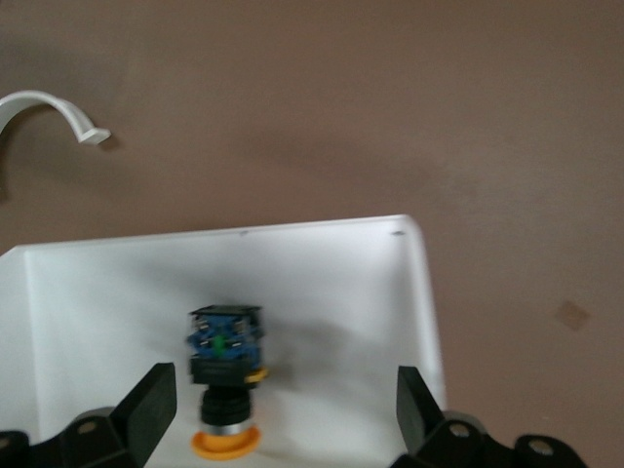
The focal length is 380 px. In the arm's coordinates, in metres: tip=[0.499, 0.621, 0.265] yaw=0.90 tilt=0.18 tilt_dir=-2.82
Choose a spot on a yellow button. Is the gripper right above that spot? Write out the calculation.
Yellow button: at (225, 375)
Where the gripper would land: (313, 330)
Offset right in the picture ≈ -0.043 m
Offset up in the picture ≈ -0.017 m
Picture right, in the arm's axes = (cos(yaw), sin(yaw)) = (cos(0.90), sin(0.90)) = (0.622, 0.783)
Picture up, in the arm's axes = (-sin(yaw), cos(yaw)) = (-0.783, 0.622)
Move = offset right · picture right + offset up · picture up = -0.043 · (0.622, 0.783) + (-0.017) · (-0.783, 0.622) = (-0.013, -0.044) m
Target = tip + move = (0.499, 0.621) + (-0.013, -0.044) = (0.486, 0.577) m
Distance to move = √((-0.013)² + (-0.044)²) = 0.046 m
Lined up (within 0.02 m)? 0.046 ≥ 0.02, so no
